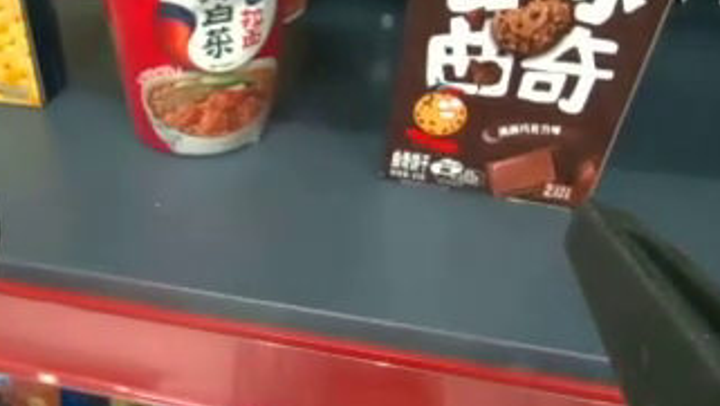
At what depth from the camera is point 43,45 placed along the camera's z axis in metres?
0.345

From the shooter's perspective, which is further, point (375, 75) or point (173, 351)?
point (375, 75)

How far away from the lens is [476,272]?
0.308 metres

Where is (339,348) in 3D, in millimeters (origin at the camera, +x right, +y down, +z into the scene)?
(-8, 53, 274)

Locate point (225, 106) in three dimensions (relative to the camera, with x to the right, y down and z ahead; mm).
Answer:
(-59, -42, 322)

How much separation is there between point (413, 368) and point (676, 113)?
22.8 centimetres

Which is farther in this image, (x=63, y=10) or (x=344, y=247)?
(x=63, y=10)

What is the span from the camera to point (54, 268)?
0.279 m

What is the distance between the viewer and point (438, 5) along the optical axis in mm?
289

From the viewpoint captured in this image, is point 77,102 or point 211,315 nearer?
point 211,315

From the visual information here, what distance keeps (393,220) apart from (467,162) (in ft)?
0.131

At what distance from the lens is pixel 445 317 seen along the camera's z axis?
287 mm

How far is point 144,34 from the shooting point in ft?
0.961

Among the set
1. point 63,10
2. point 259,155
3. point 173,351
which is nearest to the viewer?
point 173,351

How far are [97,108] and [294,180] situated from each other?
0.363ft

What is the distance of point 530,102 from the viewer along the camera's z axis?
0.310m

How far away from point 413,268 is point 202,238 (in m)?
0.086

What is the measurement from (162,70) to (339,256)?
105 millimetres

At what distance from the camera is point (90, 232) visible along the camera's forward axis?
0.297 meters

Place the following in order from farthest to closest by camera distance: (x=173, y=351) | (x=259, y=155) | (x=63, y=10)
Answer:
1. (x=63, y=10)
2. (x=259, y=155)
3. (x=173, y=351)

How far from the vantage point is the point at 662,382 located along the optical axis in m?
0.105

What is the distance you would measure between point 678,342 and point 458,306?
193 millimetres

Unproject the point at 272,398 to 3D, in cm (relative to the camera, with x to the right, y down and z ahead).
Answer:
(-3.3, 7.4, 27.8)
